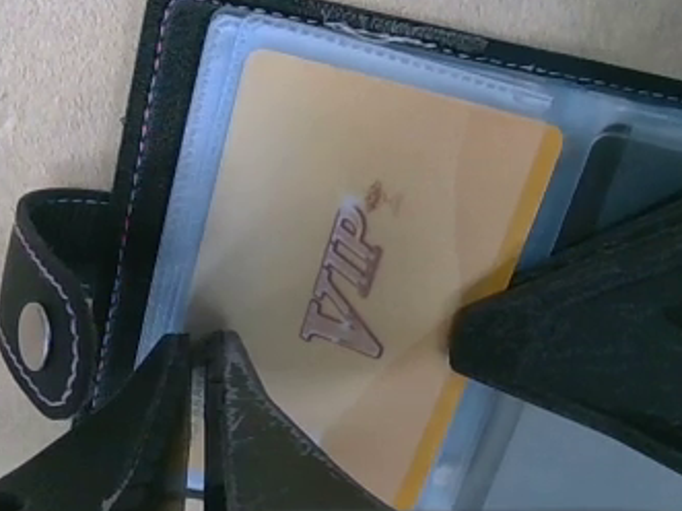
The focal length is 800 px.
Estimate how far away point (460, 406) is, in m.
0.16
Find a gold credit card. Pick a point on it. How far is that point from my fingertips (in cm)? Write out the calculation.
Where the fingertips would meet: pixel (198, 350), depth ≈ 14.8 cm
Gold credit card: pixel (378, 202), depth ≈ 14.1 cm
Ahead = object depth - fingertip depth = 14.1 - 14.8 = -0.7 cm
Right of the fingertips ≈ 3.2 cm
Down from the fingertips ≈ -2.7 cm
Total distance = sqrt(ahead^2 + right^2 + down^2) = sqrt((-0.7)^2 + 3.2^2 + (-2.7)^2) = 4.2 cm
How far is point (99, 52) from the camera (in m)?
0.14
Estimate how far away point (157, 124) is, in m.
0.14
